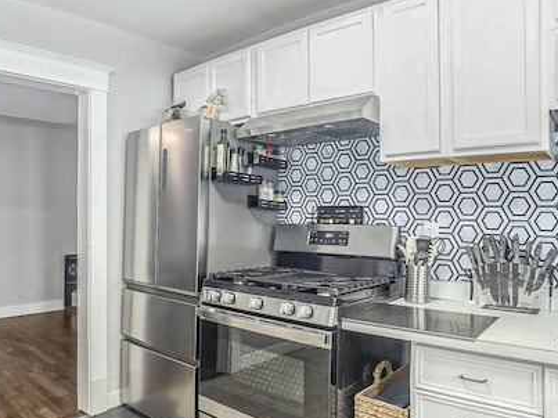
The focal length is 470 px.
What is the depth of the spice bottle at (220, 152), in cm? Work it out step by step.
Endpoints: (222, 128), (220, 176)
Real size: about 26.8 cm
Size in the image = sqrt((222 - 220)^2 + (176 - 128)^2) = 48 px
Depth = focal length * real size / size in the image = 470 * 26.8 / 48 = 262.4 cm
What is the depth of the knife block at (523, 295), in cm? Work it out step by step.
Endpoints: (473, 299), (552, 286)
Real size: about 35.8 cm
Size in the image = sqrt((552 - 473)^2 + (299 - 286)^2) = 80 px
Depth = focal length * real size / size in the image = 470 * 35.8 / 80 = 210.3 cm
